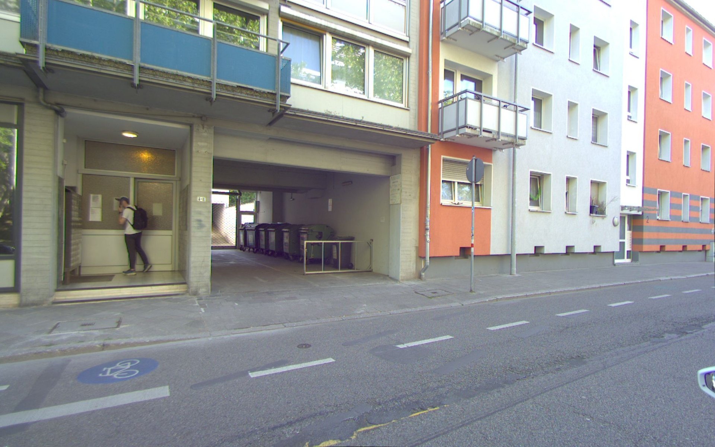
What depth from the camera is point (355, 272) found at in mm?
10561

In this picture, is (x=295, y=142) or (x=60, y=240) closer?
(x=60, y=240)

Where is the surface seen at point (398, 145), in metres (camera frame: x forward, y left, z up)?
(10.03, -1.06, 2.13)

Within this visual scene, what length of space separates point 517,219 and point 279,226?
9.61 meters

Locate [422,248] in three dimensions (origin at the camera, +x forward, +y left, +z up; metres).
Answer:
(10.26, -1.74, -0.60)

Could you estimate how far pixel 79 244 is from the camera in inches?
335

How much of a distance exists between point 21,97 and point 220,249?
1299 centimetres

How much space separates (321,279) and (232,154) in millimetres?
3595

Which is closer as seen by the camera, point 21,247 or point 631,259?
point 21,247

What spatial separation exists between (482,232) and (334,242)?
4775 mm

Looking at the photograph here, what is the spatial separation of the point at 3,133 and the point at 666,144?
2446 cm

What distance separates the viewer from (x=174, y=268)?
31.2 ft

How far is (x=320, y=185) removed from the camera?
573 inches

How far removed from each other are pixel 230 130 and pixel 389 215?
4714 millimetres

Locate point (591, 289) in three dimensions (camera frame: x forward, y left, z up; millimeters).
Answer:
(9675, -6100, -1611)

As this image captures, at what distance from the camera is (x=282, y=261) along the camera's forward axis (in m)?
13.0

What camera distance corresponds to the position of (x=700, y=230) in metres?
20.3

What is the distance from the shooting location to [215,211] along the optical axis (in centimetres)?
3370

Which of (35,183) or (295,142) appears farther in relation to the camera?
(295,142)

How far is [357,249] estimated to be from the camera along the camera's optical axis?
40.6 feet

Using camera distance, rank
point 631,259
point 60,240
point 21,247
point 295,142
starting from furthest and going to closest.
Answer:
point 631,259
point 295,142
point 60,240
point 21,247

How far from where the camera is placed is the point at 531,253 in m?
13.1

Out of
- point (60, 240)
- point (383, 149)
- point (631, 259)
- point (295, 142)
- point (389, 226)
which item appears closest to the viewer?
point (60, 240)
